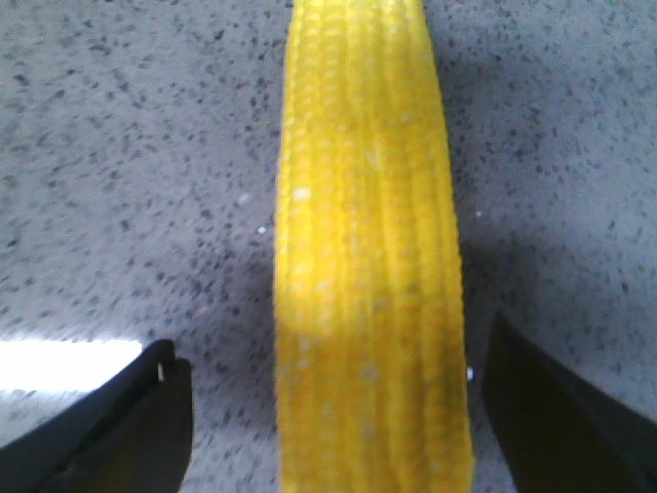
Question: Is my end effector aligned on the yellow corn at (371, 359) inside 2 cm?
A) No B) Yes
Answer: B)

